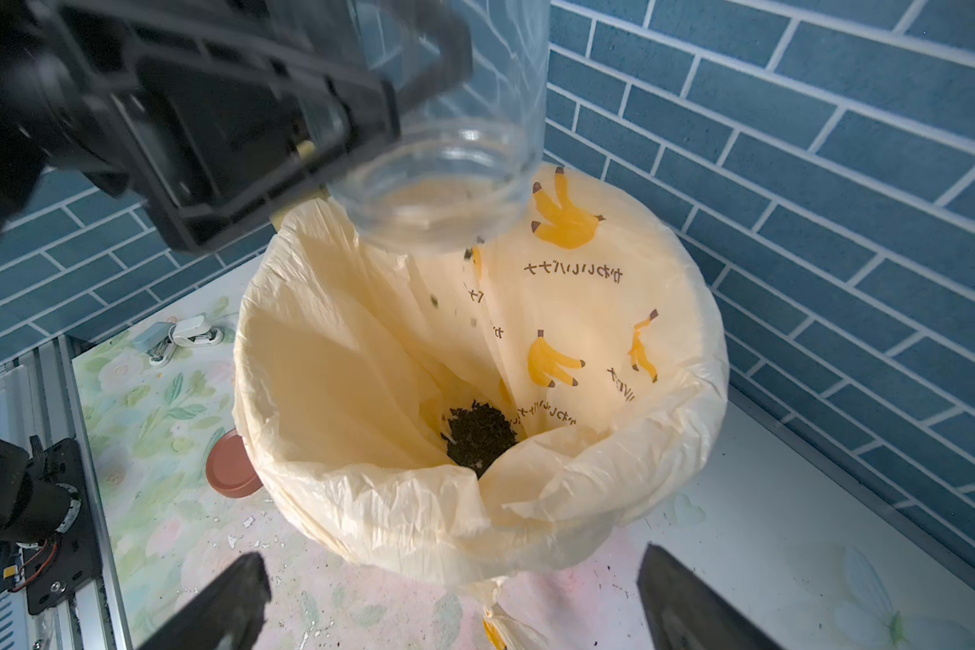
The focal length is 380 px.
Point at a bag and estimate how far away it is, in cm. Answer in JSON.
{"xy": [561, 324], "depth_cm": 33.6}
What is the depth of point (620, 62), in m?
0.41
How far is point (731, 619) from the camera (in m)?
0.07
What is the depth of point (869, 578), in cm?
38.4
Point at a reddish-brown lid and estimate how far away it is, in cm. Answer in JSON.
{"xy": [231, 473], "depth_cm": 47.3}
